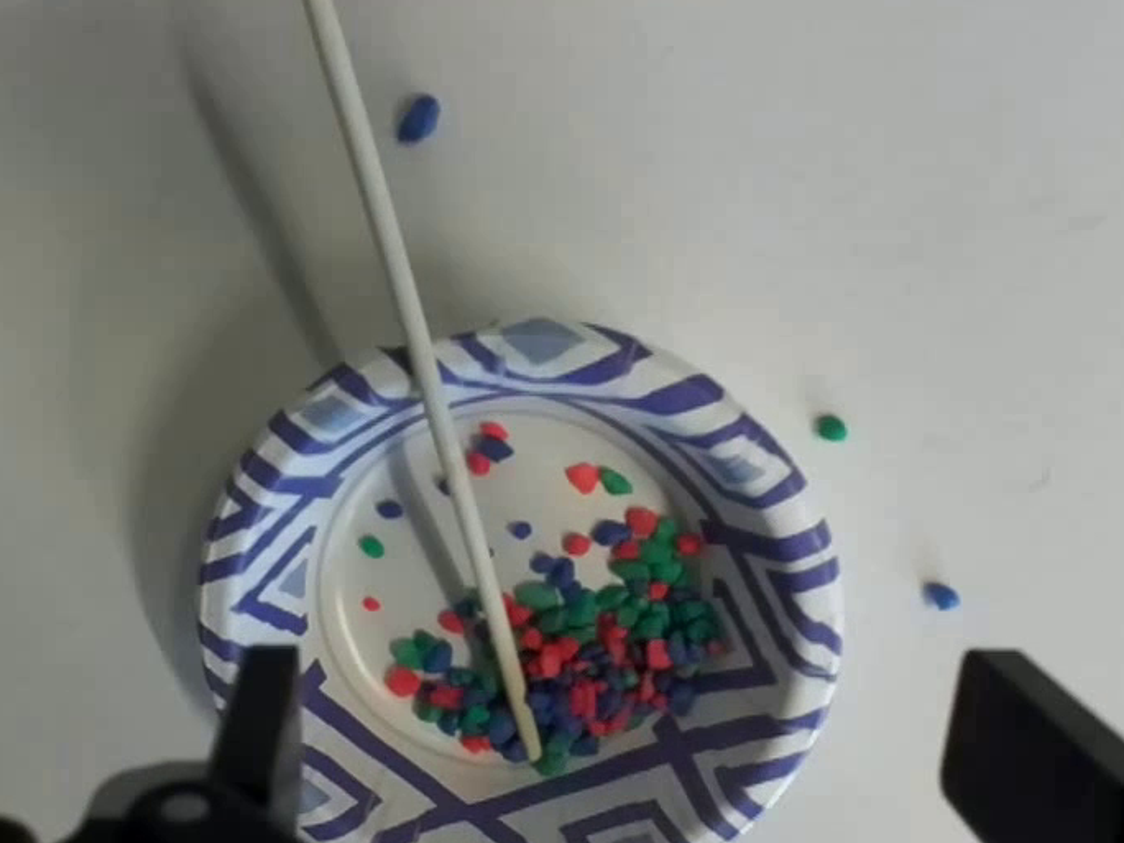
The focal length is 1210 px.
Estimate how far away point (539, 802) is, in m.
0.319
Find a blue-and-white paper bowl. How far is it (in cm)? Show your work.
Location: (755, 475)
Edge pixels: (204, 690), (836, 554)
Apparent size = √((836 − 204)² + (690 − 554)²) = 646 px
Real size ≈ 14.9 cm
Depth = focal length × real size / apparent size = 1210 × 14.9 / 646 = 27.9 cm
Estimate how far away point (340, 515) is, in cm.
30.6
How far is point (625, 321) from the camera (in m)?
0.286
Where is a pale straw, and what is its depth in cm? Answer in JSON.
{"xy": [423, 367], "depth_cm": 25.4}
